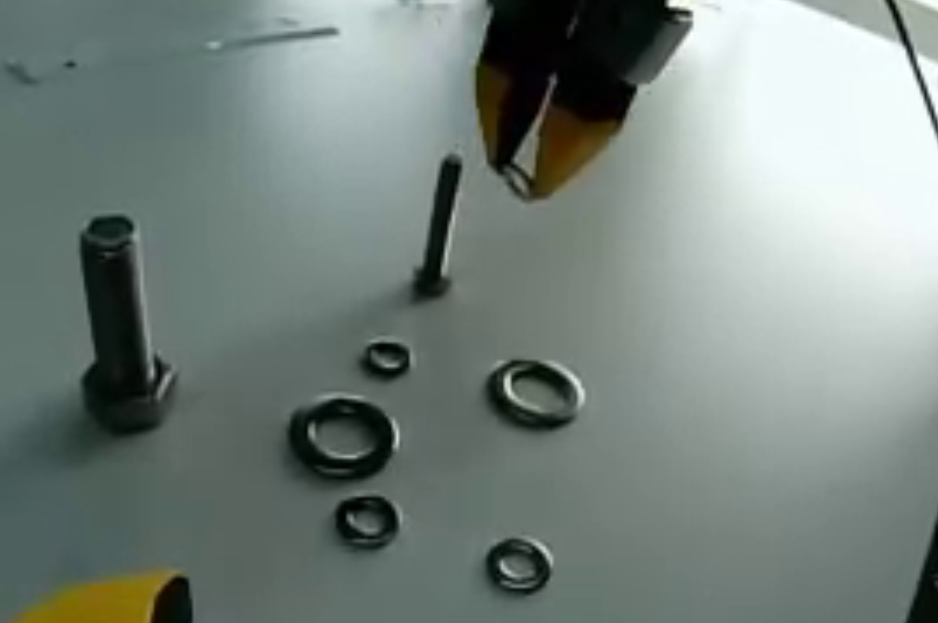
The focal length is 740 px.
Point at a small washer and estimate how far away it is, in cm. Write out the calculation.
Position in the image: (509, 372)
Edges: (491, 395), (586, 395)
Span in the image = 586 - 491 = 95 px
True span ≈ 3.7 cm
Distance from the camera = focal length * true span / span in the image = 740 * 3.7 / 95 = 28.8 cm
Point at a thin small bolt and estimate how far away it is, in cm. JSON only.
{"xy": [432, 281], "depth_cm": 32.0}
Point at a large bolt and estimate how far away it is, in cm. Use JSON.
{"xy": [127, 379], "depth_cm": 20.8}
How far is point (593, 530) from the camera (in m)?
0.226
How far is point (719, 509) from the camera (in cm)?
24.6
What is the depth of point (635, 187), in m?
0.476
